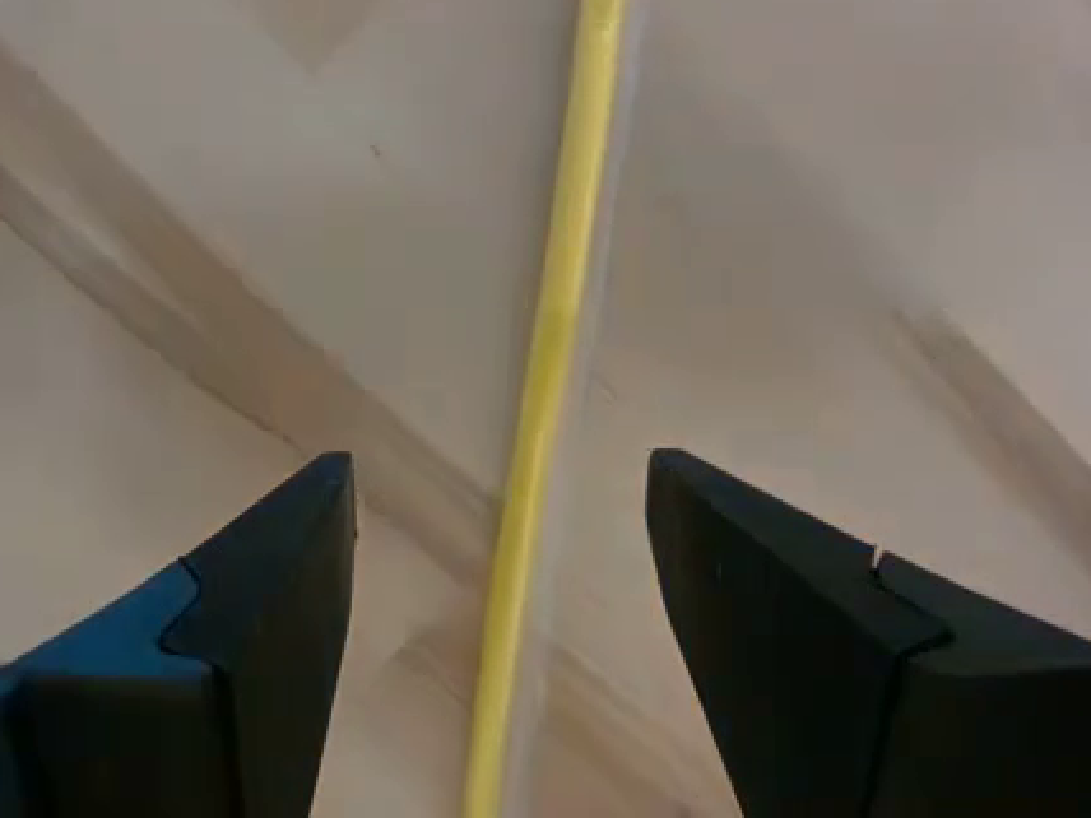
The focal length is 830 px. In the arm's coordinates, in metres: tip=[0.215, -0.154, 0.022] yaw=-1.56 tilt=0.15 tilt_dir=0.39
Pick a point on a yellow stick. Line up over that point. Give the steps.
Yellow stick: pixel (595, 54)
Spot straight below the gripper: (516, 427)
Error right in the image ≈ 0.011 m
Error up in the image ≈ 0.059 m
Image right, in the arm's axes = (cos(yaw), sin(yaw)) = (cos(-1.56), sin(-1.56)) = (0.011, -1.000)
Image up, in the arm's axes = (-sin(yaw), cos(yaw)) = (1.000, 0.011)
Move = error right × image right + error up × image up = 0.011 × (0.011, -1.000) + 0.059 × (1.000, 0.011) = (0.059, -0.010) m
Target = tip + move = (0.215, -0.154) + (0.059, -0.010) = (0.274, -0.164) m
Distance to move = √(0.059² + (-0.010)²) = 0.060 m
Lined up before moving (within 0.02 m)? 0.060 ≥ 0.02, so no
